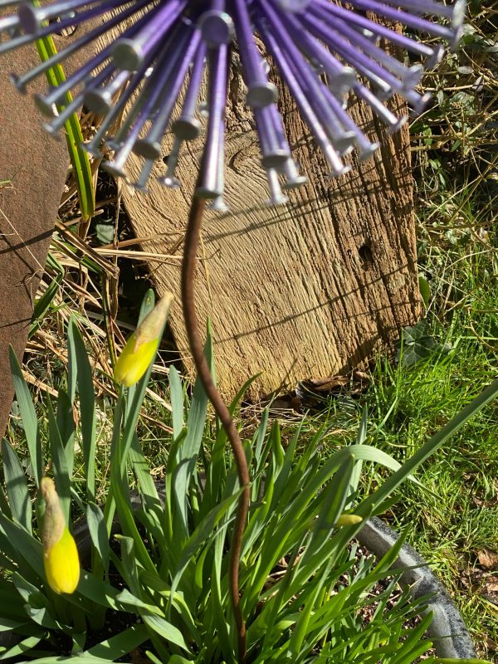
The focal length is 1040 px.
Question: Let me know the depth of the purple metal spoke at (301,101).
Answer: 530 millimeters.

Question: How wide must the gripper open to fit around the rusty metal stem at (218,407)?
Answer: 8 millimeters.

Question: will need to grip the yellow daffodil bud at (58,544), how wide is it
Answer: 18 millimeters.

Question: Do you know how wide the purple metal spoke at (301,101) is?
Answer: 6 millimeters.

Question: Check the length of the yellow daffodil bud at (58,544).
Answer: 67 millimeters.

